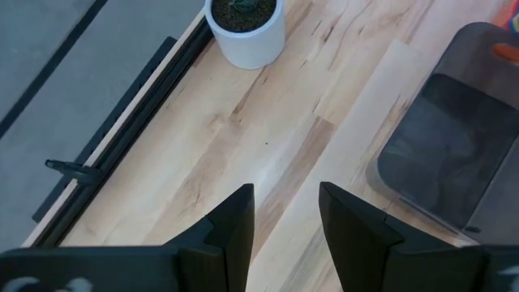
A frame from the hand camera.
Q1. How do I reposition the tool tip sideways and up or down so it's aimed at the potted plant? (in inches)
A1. Left 1 in, up 4 in.

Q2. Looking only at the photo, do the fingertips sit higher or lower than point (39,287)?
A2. Higher.

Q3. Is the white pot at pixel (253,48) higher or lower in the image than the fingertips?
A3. Higher.

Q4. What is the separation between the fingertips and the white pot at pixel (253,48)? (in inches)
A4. 10 in.

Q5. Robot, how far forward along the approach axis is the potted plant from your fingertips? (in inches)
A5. 10 in.

